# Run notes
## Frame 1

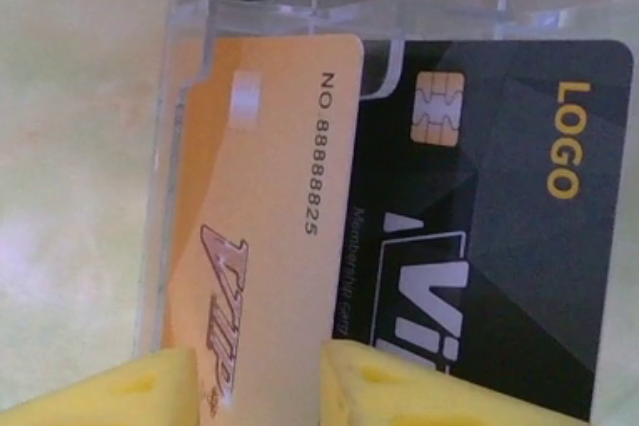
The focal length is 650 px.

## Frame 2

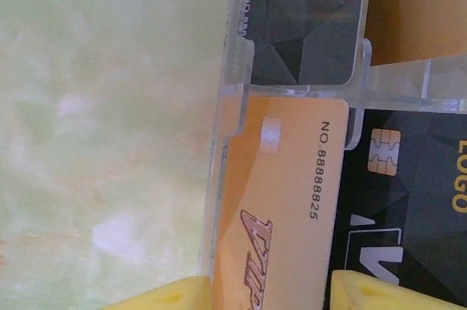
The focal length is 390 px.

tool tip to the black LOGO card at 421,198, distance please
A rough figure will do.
Something like 4cm.
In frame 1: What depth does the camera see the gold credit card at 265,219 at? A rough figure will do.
Roughly 11cm from the viewpoint.
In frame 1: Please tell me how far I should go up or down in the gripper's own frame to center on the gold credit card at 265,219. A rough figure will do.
1cm up relative to the gripper axis.
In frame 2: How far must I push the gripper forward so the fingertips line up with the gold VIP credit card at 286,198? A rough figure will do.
2cm along the approach axis.
